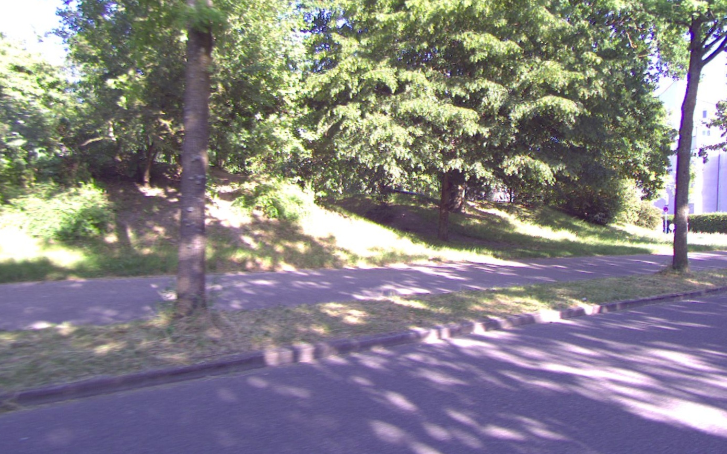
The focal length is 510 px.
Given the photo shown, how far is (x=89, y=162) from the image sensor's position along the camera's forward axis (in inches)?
543

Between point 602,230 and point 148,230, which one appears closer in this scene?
point 148,230

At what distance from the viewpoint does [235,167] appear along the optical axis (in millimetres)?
17955

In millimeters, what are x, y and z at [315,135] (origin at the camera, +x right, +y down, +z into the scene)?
(-1396, -2540, 14847)

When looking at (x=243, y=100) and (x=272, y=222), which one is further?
(x=243, y=100)

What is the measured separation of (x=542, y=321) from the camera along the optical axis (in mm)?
7766

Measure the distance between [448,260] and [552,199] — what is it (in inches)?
933

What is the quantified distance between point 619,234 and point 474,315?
22.2 meters

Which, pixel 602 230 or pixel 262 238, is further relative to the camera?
pixel 602 230

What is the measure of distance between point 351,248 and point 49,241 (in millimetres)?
6993

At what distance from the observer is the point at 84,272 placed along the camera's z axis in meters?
9.65

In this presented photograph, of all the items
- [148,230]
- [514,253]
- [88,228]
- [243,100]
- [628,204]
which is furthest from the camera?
[628,204]

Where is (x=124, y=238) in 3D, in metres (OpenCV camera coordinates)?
(-5.34, 0.25, 11.46)

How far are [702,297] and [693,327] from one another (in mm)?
3754

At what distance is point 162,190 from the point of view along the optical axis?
1361cm

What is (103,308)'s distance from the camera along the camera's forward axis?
23.4 feet

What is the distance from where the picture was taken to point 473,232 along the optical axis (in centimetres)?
2114

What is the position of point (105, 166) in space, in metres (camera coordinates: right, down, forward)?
(-7.25, -1.63, 14.40)

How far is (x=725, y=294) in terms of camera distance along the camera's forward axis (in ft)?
36.3

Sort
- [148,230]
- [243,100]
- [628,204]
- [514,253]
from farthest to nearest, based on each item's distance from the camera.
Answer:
[628,204] → [514,253] → [243,100] → [148,230]

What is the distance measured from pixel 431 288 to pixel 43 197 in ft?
28.7

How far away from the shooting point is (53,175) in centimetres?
1232

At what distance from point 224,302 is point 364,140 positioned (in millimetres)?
7175
